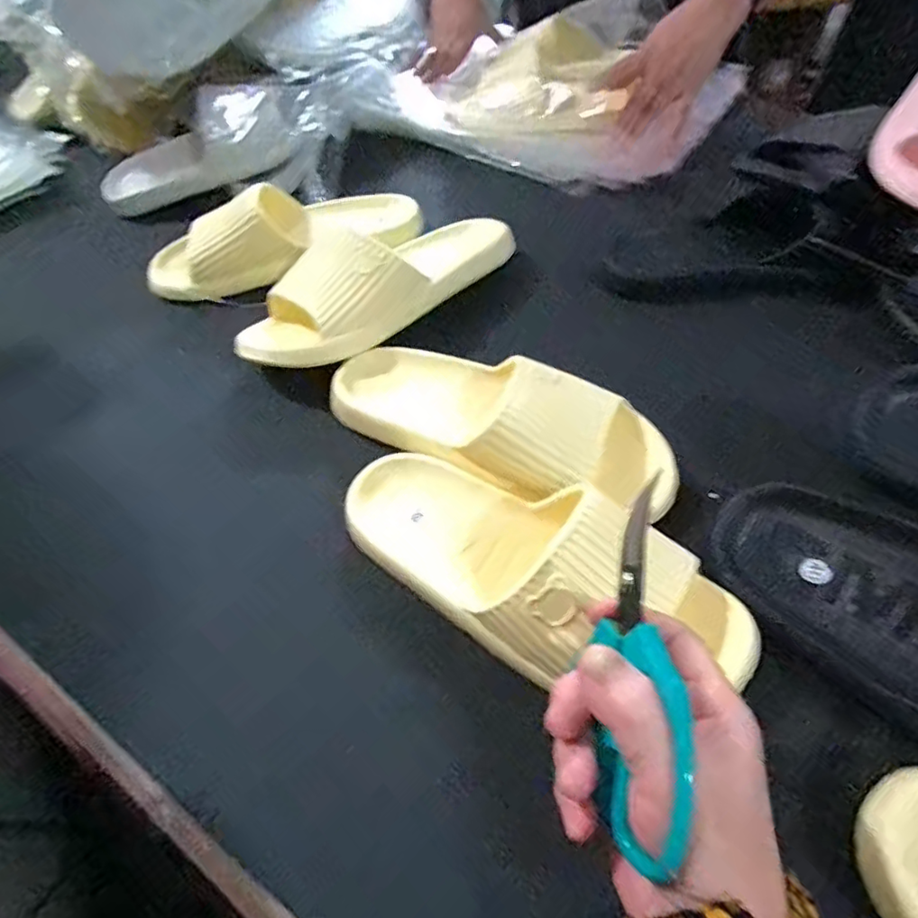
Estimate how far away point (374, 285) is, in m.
0.453
